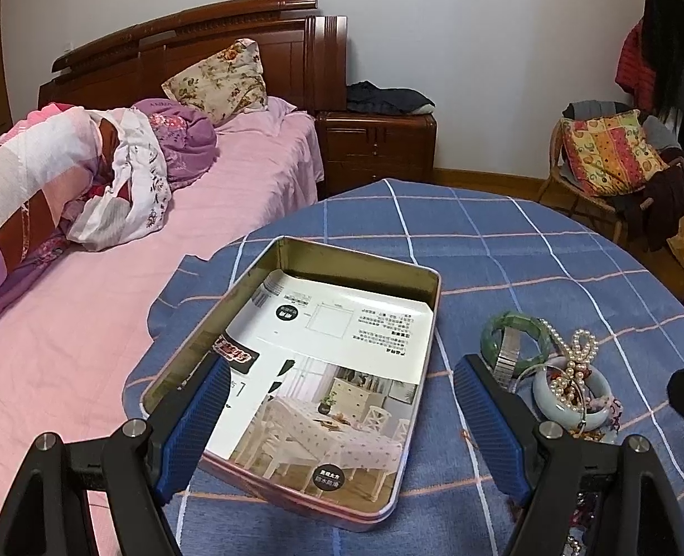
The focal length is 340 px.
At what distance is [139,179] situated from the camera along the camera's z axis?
0.687 meters

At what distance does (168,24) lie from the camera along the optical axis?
123.8 centimetres

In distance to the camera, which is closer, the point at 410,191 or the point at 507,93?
the point at 410,191

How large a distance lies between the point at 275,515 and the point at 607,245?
0.489 m

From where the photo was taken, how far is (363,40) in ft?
4.747

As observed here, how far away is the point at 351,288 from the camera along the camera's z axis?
0.318 m

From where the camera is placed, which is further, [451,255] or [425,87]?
[425,87]

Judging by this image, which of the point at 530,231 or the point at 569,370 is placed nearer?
the point at 569,370

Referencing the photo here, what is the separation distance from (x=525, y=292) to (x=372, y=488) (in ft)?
0.791

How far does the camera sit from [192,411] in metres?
0.079

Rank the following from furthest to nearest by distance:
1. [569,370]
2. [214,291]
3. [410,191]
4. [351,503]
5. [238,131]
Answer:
[238,131] > [410,191] > [214,291] > [569,370] > [351,503]

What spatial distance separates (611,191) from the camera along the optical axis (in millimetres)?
960

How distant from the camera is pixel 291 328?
0.279 metres

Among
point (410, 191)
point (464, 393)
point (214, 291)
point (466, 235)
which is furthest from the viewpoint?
point (410, 191)

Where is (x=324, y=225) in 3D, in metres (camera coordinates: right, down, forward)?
(-0.020, -0.060, 0.392)

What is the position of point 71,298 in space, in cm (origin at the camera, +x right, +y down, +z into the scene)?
(-51.3, 4.3, 50.2)

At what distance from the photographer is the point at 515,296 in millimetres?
309

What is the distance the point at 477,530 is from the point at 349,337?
0.177 meters

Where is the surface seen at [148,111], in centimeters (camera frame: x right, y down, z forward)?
(-60.8, -51.8, 86.0)

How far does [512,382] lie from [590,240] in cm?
28.0

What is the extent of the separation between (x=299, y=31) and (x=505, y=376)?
5.330 ft

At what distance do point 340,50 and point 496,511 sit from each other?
163.4 cm

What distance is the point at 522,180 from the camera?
6.097 feet
